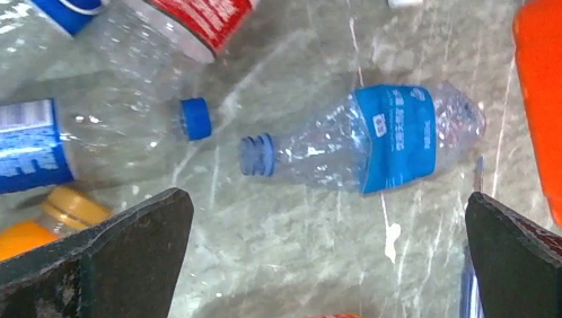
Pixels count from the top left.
the point at (395, 237) distance to camera (mm) = 423
the point at (353, 200) distance from viewpoint (mm) = 413
sensor-to-point at (44, 43) distance (mm) = 323
distance between the point at (353, 200) and the point at (99, 300) (mm) = 327
d(the point at (8, 147), the point at (44, 43)) (mm) = 69
the point at (129, 153)/the point at (99, 300) closer to camera = point at (99, 300)
